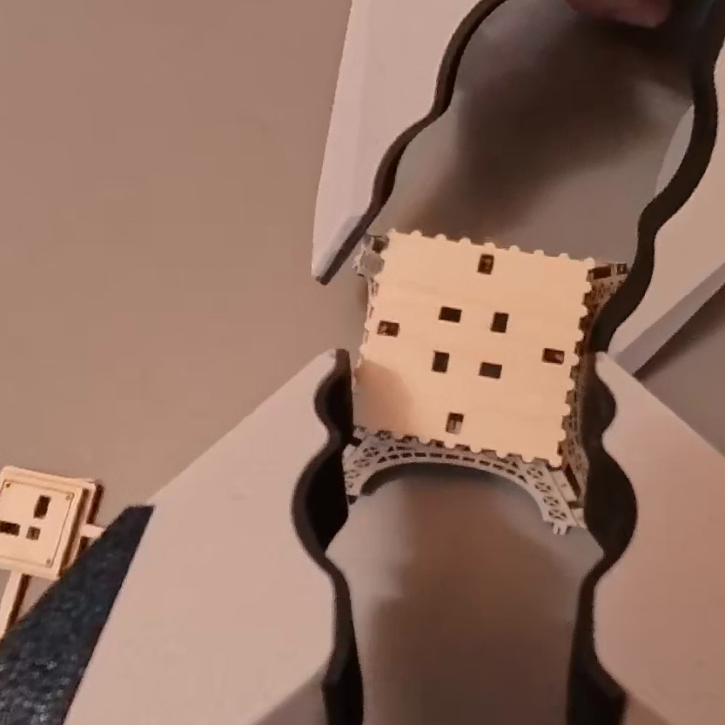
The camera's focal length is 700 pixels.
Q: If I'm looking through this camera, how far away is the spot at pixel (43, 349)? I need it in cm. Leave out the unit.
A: 20.6
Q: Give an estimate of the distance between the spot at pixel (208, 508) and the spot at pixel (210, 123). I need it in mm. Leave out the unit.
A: 151
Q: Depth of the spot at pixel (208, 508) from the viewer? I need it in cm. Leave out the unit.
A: 9.6
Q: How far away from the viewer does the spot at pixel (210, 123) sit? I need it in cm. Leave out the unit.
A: 21.8
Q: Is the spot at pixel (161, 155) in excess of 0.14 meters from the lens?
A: yes
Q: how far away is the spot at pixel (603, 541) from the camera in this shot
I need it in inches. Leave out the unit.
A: 4.0
